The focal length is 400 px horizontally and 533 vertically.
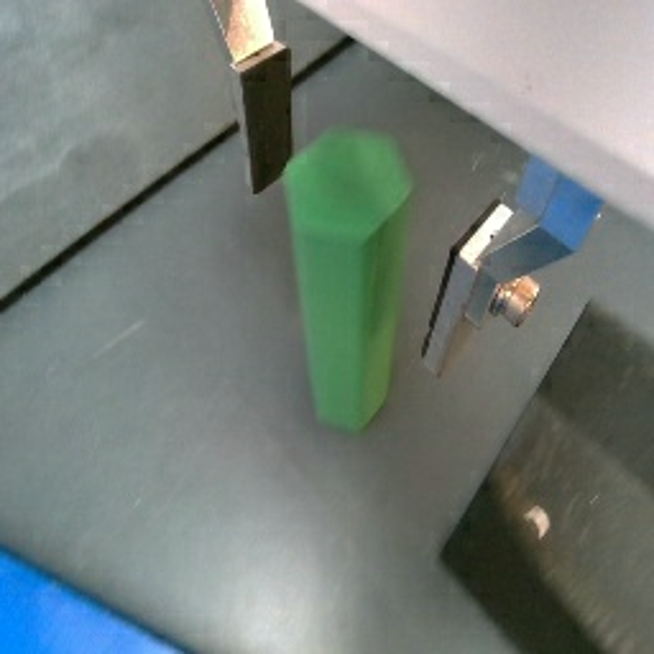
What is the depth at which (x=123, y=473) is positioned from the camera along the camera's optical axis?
193mm

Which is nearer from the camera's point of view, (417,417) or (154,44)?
(417,417)

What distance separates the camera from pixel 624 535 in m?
0.161

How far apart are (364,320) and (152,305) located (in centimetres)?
15.2

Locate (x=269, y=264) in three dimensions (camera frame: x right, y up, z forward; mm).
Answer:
(-31, 30, 247)

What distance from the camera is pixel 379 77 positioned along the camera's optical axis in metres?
0.332

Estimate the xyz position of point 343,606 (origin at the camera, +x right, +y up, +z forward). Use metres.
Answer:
(0.010, -0.085, 0.163)

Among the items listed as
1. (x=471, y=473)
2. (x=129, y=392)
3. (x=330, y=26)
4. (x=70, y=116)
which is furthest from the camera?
(x=330, y=26)

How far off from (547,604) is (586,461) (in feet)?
0.265

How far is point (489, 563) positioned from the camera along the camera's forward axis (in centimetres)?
13.3

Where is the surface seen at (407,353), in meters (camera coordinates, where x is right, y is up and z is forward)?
(0.047, -0.010, 0.213)

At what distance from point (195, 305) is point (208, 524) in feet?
0.322

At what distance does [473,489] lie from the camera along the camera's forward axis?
0.180 m

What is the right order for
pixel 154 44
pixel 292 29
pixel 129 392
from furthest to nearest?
pixel 292 29, pixel 154 44, pixel 129 392

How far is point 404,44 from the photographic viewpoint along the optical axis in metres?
0.071

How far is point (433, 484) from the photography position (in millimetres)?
182

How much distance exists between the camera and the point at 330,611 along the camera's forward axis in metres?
0.162

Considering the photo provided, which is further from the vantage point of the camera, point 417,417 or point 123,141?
point 123,141

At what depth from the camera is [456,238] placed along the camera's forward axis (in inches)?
9.71

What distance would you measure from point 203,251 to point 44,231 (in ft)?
0.322

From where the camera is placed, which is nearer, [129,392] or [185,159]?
[129,392]

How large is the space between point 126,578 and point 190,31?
0.863 ft
